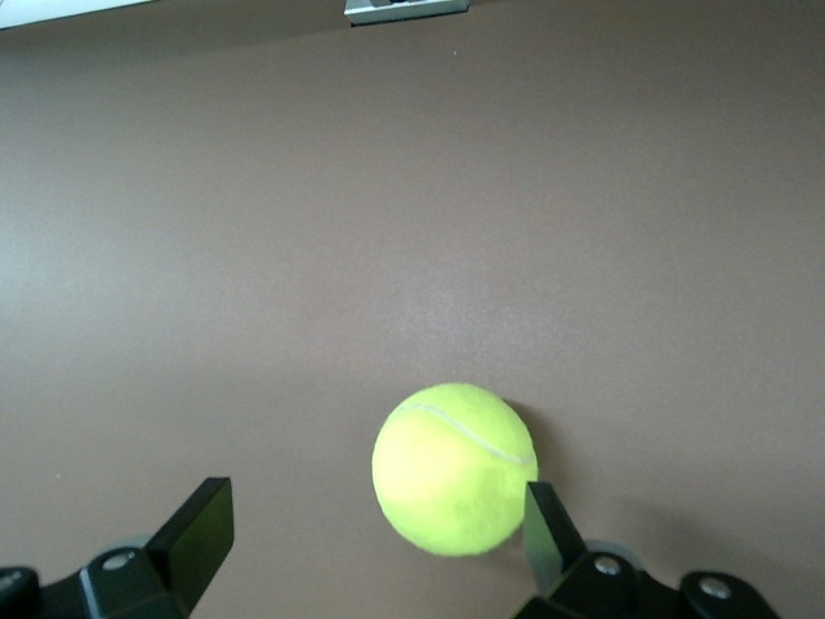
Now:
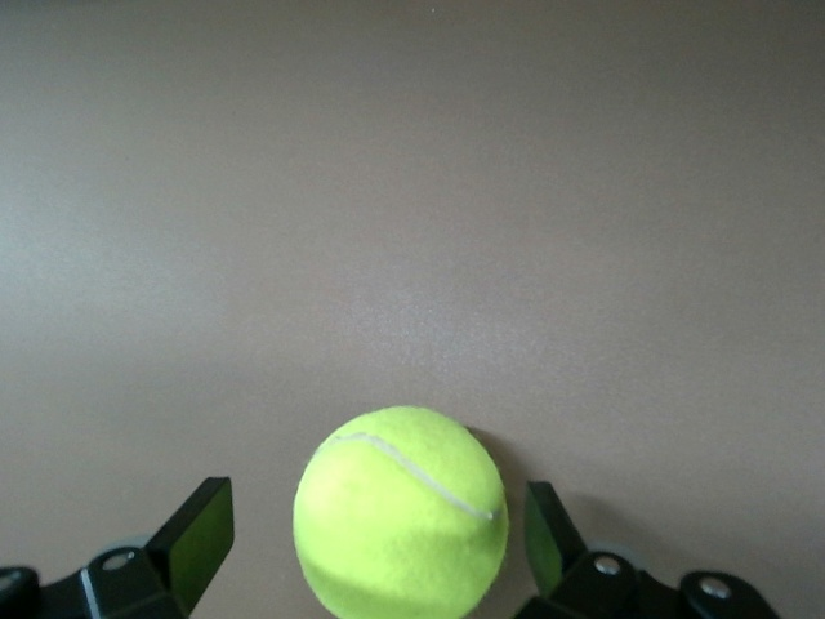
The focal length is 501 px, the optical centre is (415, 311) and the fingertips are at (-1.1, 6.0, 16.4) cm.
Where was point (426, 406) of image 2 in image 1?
[469, 383]
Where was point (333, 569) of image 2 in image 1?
[404, 502]
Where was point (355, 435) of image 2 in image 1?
[414, 405]
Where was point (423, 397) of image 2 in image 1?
[468, 378]
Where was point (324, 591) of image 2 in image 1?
[398, 521]
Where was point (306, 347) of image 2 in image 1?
[368, 343]
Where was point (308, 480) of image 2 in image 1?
[381, 440]
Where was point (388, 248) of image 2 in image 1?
[431, 257]
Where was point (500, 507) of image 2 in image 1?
[528, 454]
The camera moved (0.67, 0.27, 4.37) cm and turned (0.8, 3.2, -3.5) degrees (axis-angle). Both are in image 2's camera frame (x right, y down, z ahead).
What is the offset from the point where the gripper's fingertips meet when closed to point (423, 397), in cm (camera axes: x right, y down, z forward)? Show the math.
In image 1: (468, 378)
Lens distortion: small
With the camera's turn undone = (468, 378) rotated by (-0.8, -3.2, 3.5) degrees = (436, 387)
Parallax in x = 436 - 423 = 13 px
Pixels from centre = 436 - 415 = 21 px
Depth = (focal length · move right - pixels from centre · move ahead) / parallax = (501 · 0.67 - 21 · 4.37) / 13 = (335.67 - 91.77) / 13 = 243.9 / 13 = 18.8 cm
Right of the camera = (x - centre x) · depth / focal length = (423 - 415) · 18.8 / 501 = 0.3 cm
Down from the camera = (y - centre y) · depth / focal length = (397 - 311) · 18.8 / 501 = 3.2 cm
From the fingertips = (right, down, depth) - fingertips = (0.3, 3.2, 18.8) - (-1.1, 6.0, 16.4) = (1.4, -2.8, 2.4) cm
Between the fingers? no
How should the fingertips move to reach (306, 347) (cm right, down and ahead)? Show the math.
In image 1: (368, 343)
Lens distortion: small
With the camera's turn undone = (368, 343) rotated by (-0.8, -3.2, 3.5) degrees = (337, 346)
Parallax in x = 337 - 306 = 31 px
Pixels from centre = 337 - 415 = -78 px
Depth = (focal length · move right - pixels from centre · move ahead) / parallax = (501 · 0.67 - (-78) · 4.37) / 31 = (335.67 - (-340.86)) / 31 = 676.53 / 31 = 21.8 cm
Right of the camera = (x - centre x) · depth / focal length = (306 - 415) · 21.8 / 501 = -4.7 cm
Down from the camera = (y - centre y) · depth / focal length = (347 - 311) · 21.8 / 501 = 1.6 cm
From the fingertips = (right, down, depth) - fingertips = (-4.7, 1.6, 21.8) - (-1.1, 6.0, 16.4) = (-3.6, -4.4, 5.4) cm
Between the fingers? no
